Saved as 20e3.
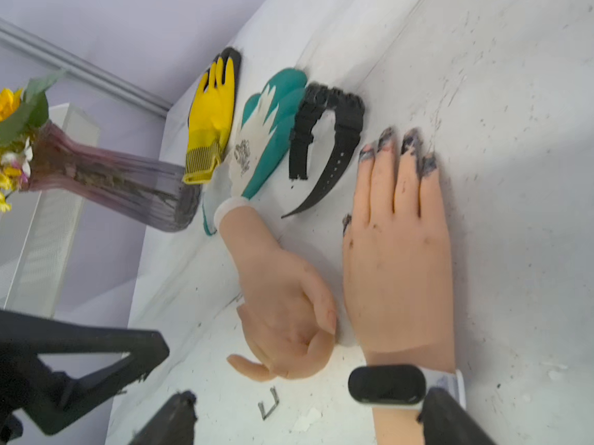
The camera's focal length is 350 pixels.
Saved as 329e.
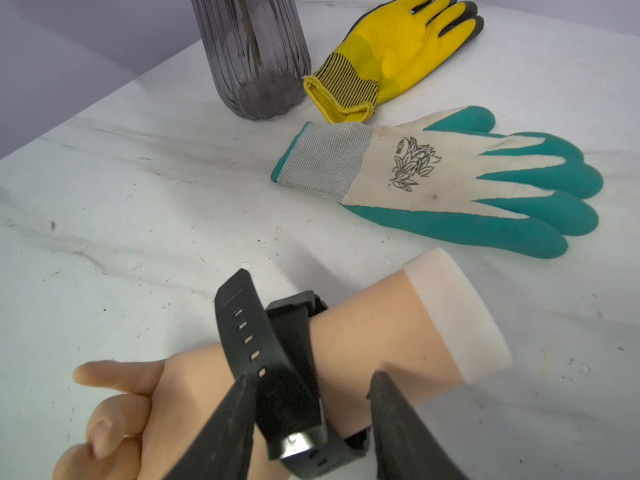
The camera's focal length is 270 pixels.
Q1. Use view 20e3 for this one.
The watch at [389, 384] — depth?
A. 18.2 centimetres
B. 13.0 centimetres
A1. A

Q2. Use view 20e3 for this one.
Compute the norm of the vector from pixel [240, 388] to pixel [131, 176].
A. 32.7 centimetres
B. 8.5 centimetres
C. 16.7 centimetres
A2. A

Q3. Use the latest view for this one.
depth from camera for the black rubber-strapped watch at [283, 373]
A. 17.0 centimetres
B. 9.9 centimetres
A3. B

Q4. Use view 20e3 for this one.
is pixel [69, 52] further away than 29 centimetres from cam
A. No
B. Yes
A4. B

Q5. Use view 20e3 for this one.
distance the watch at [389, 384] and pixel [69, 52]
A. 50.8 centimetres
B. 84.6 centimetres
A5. B

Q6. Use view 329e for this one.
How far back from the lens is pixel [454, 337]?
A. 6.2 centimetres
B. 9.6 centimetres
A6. B

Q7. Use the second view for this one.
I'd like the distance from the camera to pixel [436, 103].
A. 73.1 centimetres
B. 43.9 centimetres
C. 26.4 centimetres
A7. C

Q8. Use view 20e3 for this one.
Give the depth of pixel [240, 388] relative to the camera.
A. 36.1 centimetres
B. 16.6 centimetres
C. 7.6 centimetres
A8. A

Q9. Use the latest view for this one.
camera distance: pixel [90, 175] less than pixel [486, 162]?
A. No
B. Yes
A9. A

